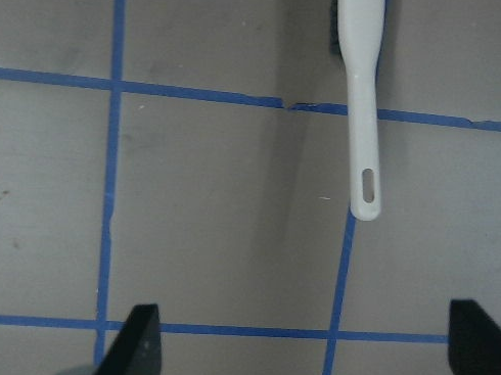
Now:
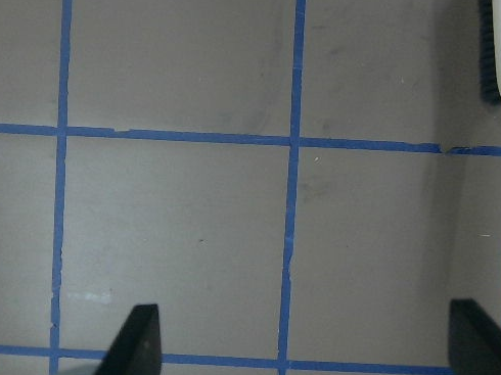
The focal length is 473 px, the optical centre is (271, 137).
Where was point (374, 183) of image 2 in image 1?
[207, 137]
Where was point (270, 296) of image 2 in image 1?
[86, 255]
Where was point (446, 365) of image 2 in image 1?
[275, 326]
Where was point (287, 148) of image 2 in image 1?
[107, 93]
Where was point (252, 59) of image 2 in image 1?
out of view
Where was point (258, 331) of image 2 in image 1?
[73, 291]
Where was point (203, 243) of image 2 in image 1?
[8, 196]
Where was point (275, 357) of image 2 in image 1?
[94, 317]
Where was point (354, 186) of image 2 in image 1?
[184, 139]
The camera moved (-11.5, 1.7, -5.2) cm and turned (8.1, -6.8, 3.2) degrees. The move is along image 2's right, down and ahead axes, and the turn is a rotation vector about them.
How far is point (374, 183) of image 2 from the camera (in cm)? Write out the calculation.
Same point in image 1: (207, 137)
Lens distortion: small
Without the rotation = (207, 137) rotated by (-8.1, 6.8, -3.2) degrees = (265, 206)
Shift in x = 265 - 374 = -109 px
Pixels from centre = 265 - 271 = -6 px
Depth = (focal length * move right - pixels from centre * move ahead) / shift = (473 * (-11.5) - (-6) * (-5.2)) / (-109) = (-5439.5 - 31.2) / (-109) = -5470.7 / (-109) = 50.2 cm
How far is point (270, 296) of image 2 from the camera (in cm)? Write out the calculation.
Same point in image 1: (86, 255)
Lens distortion: small
Without the rotation = (86, 255) rotated by (-8.1, 6.8, -3.2) degrees = (150, 332)
Shift in x = 150 - 270 = -120 px
Pixels from centre = 150 - 271 = -121 px
Depth = (focal length * move right - pixels from centre * move ahead) / shift = (473 * (-11.5) - (-121) * (-5.2)) / (-120) = (-5439.5 - 629.2) / (-120) = -6068.7 / (-120) = 50.6 cm
